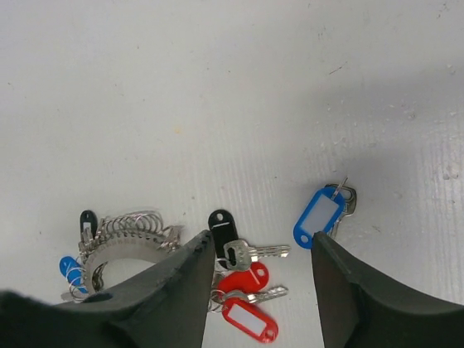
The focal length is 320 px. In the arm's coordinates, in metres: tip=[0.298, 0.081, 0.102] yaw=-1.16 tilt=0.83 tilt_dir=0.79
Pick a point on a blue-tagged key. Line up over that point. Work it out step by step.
Blue-tagged key: at (323, 211)
Spot straight below the gripper: (309, 211)
Error right in the image ≈ 0.010 m
Error up in the image ≈ 0.000 m
Image right, in the arm's axes = (cos(yaw), sin(yaw)) = (cos(-1.16), sin(-1.16)) = (0.399, -0.917)
Image up, in the arm's axes = (-sin(yaw), cos(yaw)) = (0.917, 0.399)
Move = error right * image right + error up * image up = 0.010 * (0.399, -0.917) + 0.000 * (0.917, 0.399) = (0.004, -0.009) m
New position = tip + move = (0.298, 0.081) + (0.004, -0.009) = (0.302, 0.072) m
Length of the move = sqrt(0.004^2 + (-0.009)^2) = 0.010 m
Lined up to begin with (within 0.02 m)? 0.010 < 0.02, so yes
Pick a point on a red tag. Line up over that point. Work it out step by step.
Red tag: at (240, 313)
Spot straight below the gripper: (309, 211)
Error right in the image ≈ -0.055 m
Error up in the image ≈ -0.087 m
Image right, in the arm's axes = (cos(yaw), sin(yaw)) = (cos(-1.16), sin(-1.16)) = (0.399, -0.917)
Image up, in the arm's axes = (-sin(yaw), cos(yaw)) = (0.917, 0.399)
Move = error right * image right + error up * image up = -0.055 * (0.399, -0.917) + (-0.087) * (0.917, 0.399) = (-0.102, 0.016) m
New position = tip + move = (0.298, 0.081) + (-0.102, 0.016) = (0.196, 0.097) m
Length of the move = sqrt((-0.102)^2 + 0.016^2) = 0.103 m
Lined up to begin with (within 0.02 m)? 0.103 >= 0.02, so no
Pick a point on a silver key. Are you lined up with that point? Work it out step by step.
Silver key: at (247, 254)
Spot straight below the gripper: (309, 211)
Error right in the image ≈ -0.049 m
Error up in the image ≈ -0.038 m
Image right, in the arm's axes = (cos(yaw), sin(yaw)) = (cos(-1.16), sin(-1.16)) = (0.399, -0.917)
Image up, in the arm's axes = (-sin(yaw), cos(yaw)) = (0.917, 0.399)
Move = error right * image right + error up * image up = -0.049 * (0.399, -0.917) + (-0.038) * (0.917, 0.399) = (-0.054, 0.030) m
New position = tip + move = (0.298, 0.081) + (-0.054, 0.030) = (0.244, 0.111) m
Length of the move = sqrt((-0.054)^2 + 0.030^2) = 0.062 m
Lined up (within 0.02 m)? 0.062 >= 0.02, so no
